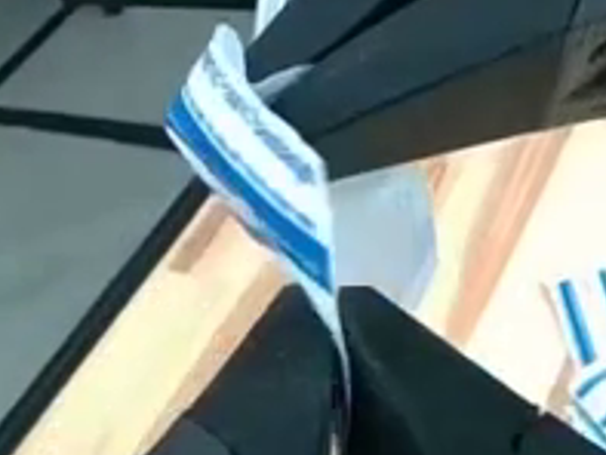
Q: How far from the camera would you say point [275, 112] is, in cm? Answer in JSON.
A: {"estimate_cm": 10.5}
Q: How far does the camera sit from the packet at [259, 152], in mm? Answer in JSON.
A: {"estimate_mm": 94}
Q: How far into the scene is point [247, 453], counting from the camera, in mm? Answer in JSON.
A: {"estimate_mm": 71}
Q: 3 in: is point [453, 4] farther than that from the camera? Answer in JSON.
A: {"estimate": true}
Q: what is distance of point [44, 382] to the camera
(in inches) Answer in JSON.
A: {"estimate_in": 20.5}
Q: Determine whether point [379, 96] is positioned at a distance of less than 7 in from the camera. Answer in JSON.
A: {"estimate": true}
